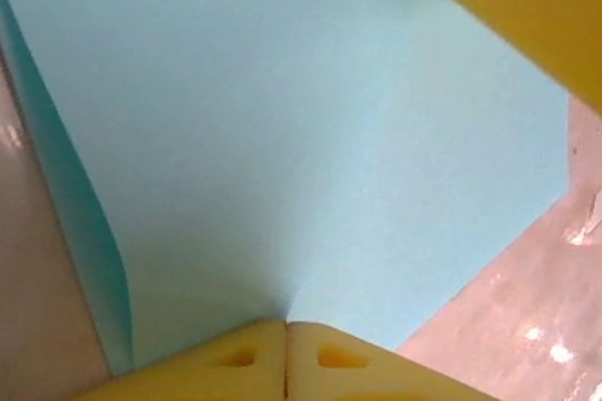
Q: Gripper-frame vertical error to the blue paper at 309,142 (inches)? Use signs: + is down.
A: -1.1
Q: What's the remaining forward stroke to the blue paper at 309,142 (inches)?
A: 0.3
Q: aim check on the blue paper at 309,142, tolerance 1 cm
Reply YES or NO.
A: NO
